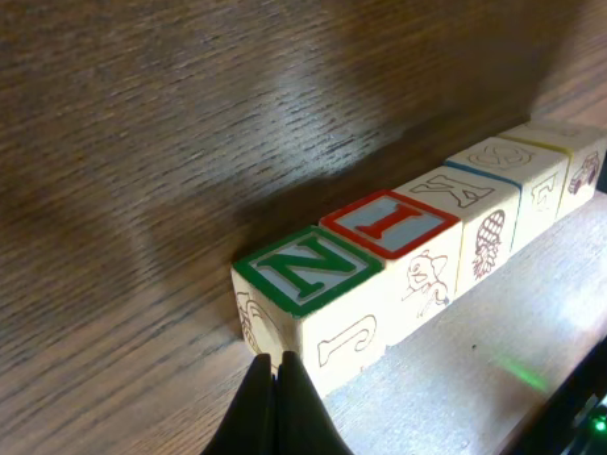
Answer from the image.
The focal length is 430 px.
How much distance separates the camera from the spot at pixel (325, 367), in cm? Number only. 10.6
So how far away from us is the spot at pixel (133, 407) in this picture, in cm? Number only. 11.1
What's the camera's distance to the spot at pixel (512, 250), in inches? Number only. 6.0
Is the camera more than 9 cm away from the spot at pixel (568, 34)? yes
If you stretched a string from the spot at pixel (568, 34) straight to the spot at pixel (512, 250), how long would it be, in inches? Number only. 4.0
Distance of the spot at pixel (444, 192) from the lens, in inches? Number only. 5.5
